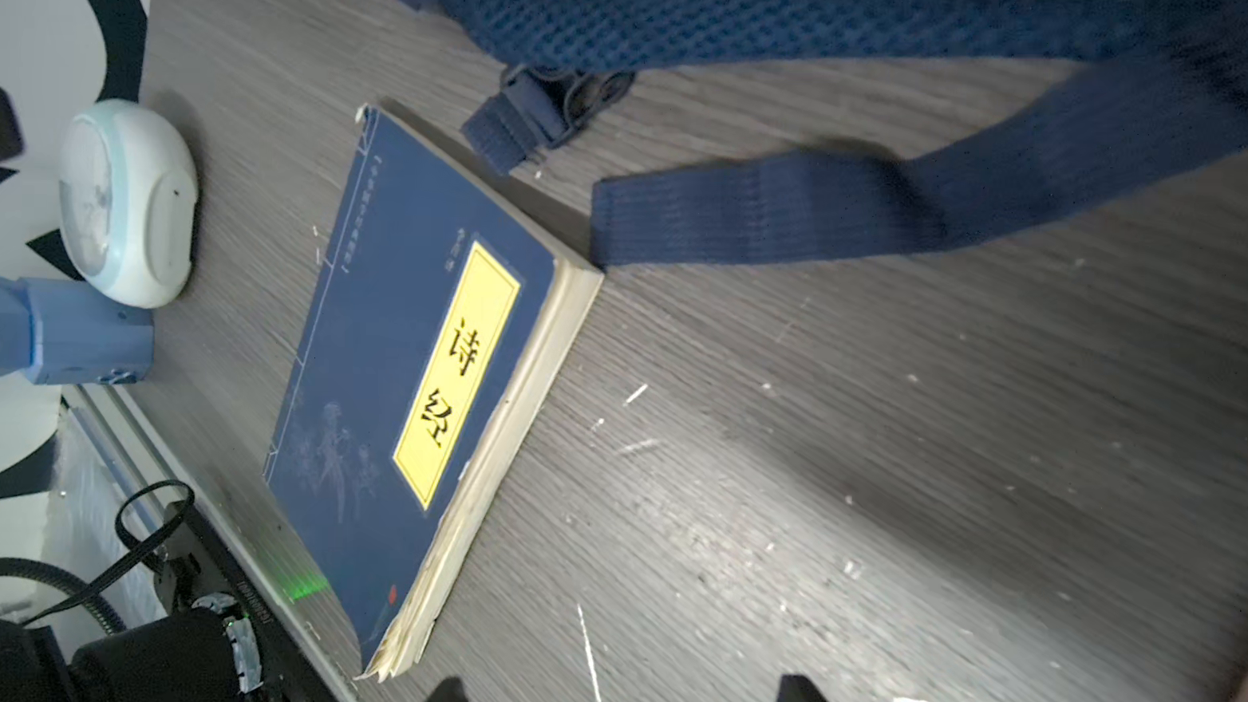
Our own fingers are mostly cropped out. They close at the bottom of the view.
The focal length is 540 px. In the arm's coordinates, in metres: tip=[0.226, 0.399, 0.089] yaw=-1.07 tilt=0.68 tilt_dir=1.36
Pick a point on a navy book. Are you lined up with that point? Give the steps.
Navy book: pixel (409, 376)
Going straight down, the gripper lands at: (769, 576)
Error right in the picture ≈ -0.133 m
Error up in the picture ≈ 0.052 m
Picture right, in the arm's axes = (cos(yaw), sin(yaw)) = (cos(-1.07), sin(-1.07)) = (0.480, -0.877)
Picture up, in the arm's axes = (-sin(yaw), cos(yaw)) = (0.877, 0.480)
Move = error right × picture right + error up × picture up = -0.133 × (0.480, -0.877) + 0.052 × (0.877, 0.480) = (-0.018, 0.142) m
New position = tip + move = (0.226, 0.399) + (-0.018, 0.142) = (0.208, 0.541) m
Distance to move = √((-0.018)² + 0.142²) = 0.143 m
Lined up (within 0.02 m)? 0.143 ≥ 0.02, so no
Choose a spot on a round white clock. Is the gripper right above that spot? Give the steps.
Round white clock: pixel (127, 203)
Going straight down, the gripper lands at: (769, 576)
Error right in the picture ≈ -0.336 m
Error up in the picture ≈ 0.138 m
Picture right, in the arm's axes = (cos(yaw), sin(yaw)) = (cos(-1.07), sin(-1.07)) = (0.480, -0.877)
Picture up, in the arm's axes = (-sin(yaw), cos(yaw)) = (0.877, 0.480)
Move = error right × picture right + error up × picture up = -0.336 × (0.480, -0.877) + 0.138 × (0.877, 0.480) = (-0.040, 0.361) m
New position = tip + move = (0.226, 0.399) + (-0.040, 0.361) = (0.186, 0.760) m
Distance to move = √((-0.040)² + 0.361²) = 0.363 m
Lined up (within 0.02 m)? 0.363 ≥ 0.02, so no
